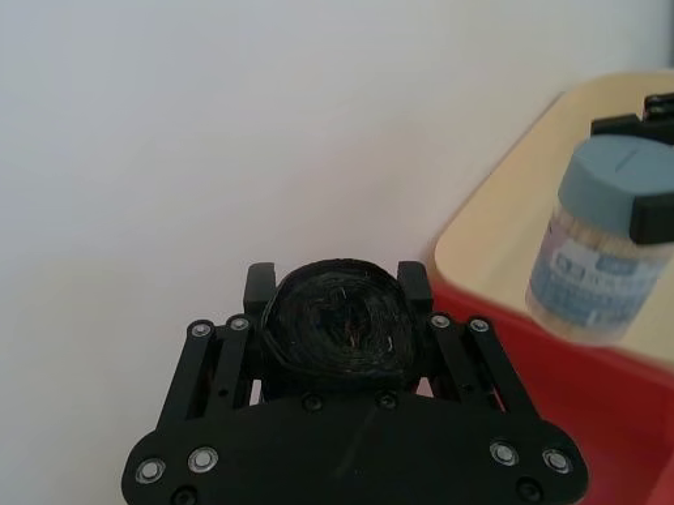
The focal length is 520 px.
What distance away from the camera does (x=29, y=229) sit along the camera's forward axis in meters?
0.253

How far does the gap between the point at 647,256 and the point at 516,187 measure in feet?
1.189

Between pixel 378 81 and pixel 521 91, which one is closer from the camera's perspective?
pixel 378 81

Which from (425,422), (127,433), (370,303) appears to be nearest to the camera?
(425,422)

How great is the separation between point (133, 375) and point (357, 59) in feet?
0.897

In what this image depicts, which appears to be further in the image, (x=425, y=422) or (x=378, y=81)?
(x=378, y=81)

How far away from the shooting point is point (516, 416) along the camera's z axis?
11.6 centimetres

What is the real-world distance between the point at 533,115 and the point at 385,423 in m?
0.528

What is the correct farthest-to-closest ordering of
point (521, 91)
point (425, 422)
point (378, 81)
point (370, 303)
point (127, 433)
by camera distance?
point (521, 91)
point (378, 81)
point (127, 433)
point (370, 303)
point (425, 422)

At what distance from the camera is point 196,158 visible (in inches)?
12.32

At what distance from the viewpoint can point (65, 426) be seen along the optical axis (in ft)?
0.955

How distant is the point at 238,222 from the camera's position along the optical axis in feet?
1.129

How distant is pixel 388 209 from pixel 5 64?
0.962 feet

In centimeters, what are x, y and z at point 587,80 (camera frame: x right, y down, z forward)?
(31.2, -21.5, 63.7)

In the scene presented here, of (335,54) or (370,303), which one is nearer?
(370,303)

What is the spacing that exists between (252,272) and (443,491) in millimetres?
90

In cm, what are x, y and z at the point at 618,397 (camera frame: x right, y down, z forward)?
(19.4, 10.0, 36.2)

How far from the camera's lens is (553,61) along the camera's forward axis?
56.8 cm

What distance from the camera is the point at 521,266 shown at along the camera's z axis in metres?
0.521

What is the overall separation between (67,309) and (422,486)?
23.9 centimetres

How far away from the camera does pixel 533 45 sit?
1.748 ft

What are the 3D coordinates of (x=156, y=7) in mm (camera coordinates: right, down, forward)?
(-100, -136, 275)

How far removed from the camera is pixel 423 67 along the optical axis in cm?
43.4
